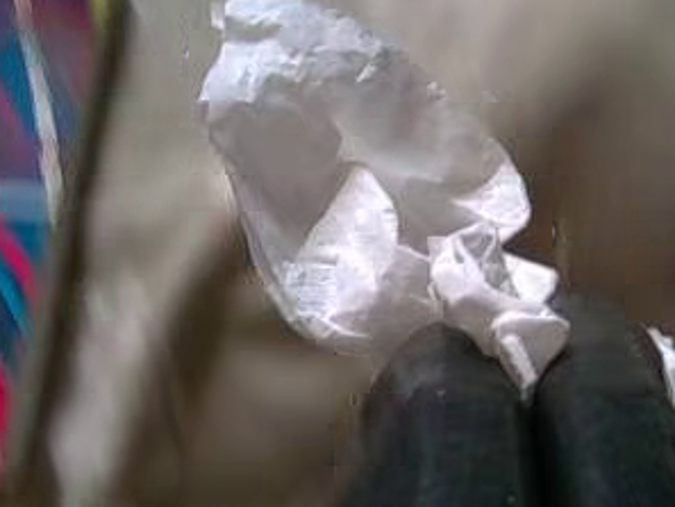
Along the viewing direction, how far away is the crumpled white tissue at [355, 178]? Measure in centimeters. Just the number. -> 10.5
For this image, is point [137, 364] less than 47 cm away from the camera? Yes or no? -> yes
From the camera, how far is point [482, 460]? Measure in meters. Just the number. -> 0.060
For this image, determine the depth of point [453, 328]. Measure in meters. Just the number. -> 0.082
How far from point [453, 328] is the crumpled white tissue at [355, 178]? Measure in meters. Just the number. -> 0.029
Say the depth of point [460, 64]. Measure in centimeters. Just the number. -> 22.6
